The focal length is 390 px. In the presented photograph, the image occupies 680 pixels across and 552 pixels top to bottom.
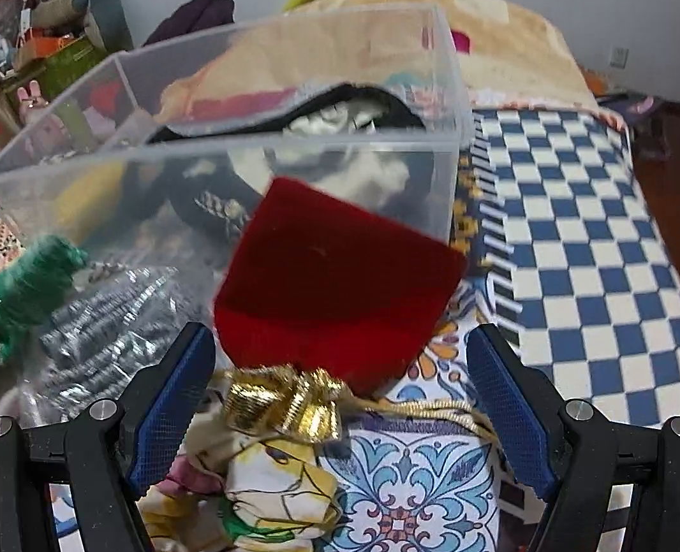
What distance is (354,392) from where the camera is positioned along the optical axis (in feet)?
0.418

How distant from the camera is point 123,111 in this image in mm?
263

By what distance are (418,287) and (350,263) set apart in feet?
0.090

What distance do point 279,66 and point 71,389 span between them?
0.229 metres

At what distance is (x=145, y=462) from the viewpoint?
0.065 meters

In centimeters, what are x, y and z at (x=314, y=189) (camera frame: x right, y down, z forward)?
(-0.7, -2.4, 11.0)

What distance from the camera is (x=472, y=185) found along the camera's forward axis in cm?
19.5

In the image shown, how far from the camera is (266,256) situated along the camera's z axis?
4.57 inches

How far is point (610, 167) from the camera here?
0.605 ft

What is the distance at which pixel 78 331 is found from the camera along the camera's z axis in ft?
0.392

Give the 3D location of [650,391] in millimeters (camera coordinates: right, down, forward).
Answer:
(118, 49, 112)

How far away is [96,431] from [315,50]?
243 mm

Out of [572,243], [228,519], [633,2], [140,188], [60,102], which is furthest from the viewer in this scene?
[633,2]

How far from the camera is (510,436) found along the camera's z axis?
8.1 cm

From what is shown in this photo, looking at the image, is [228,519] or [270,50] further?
[270,50]

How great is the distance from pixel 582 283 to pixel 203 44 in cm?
27.3

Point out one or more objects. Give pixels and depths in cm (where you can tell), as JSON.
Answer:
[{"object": "floral cloth", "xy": [248, 522], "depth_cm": 9.5}, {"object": "bin", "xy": [222, 146], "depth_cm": 11.6}, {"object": "gold tie", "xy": [286, 401]}, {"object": "crinkled clear plastic bag", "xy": [120, 325]}, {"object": "red velvet pouch", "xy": [337, 287], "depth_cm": 12.6}]

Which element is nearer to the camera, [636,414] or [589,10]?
[636,414]
